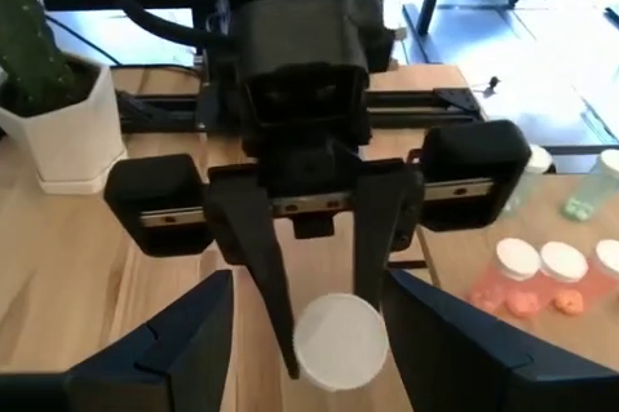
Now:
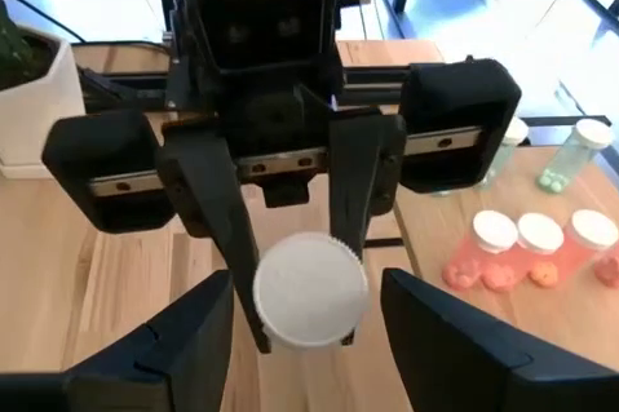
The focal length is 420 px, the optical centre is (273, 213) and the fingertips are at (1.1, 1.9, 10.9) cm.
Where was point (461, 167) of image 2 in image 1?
[475, 211]
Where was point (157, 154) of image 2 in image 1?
[203, 194]
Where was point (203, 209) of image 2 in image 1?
[241, 245]
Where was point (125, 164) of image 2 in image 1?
[173, 201]
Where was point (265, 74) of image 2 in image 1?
[301, 126]
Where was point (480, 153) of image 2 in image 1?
[492, 201]
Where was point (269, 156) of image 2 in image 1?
[301, 198]
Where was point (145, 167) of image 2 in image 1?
[191, 204]
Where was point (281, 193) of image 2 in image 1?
[309, 226]
